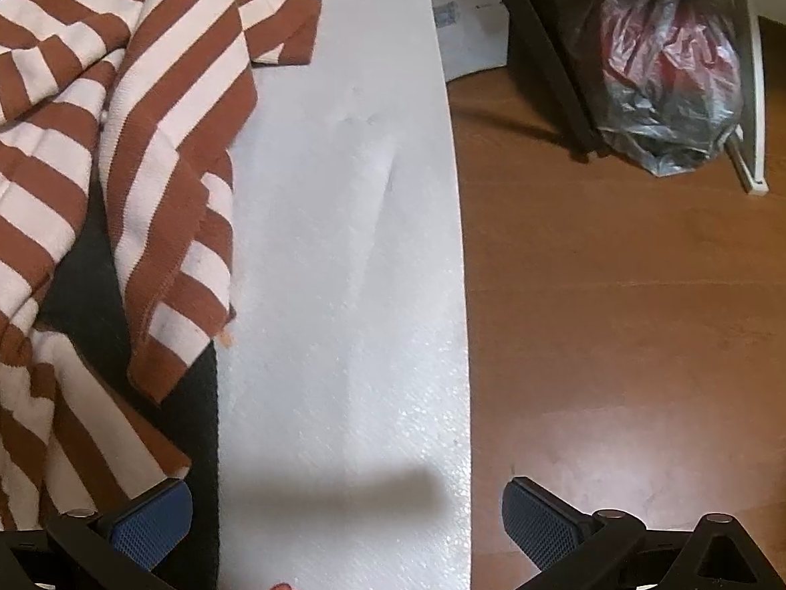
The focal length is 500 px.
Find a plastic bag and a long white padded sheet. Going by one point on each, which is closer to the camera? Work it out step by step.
Plastic bag: at (672, 73), depth ~ 53.5 cm
Long white padded sheet: at (351, 233), depth ~ 21.2 cm
Comparison: 21.2 < 53.5
Closer to the camera: long white padded sheet
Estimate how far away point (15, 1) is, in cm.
17.8
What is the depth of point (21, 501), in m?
0.163
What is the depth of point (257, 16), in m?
0.233
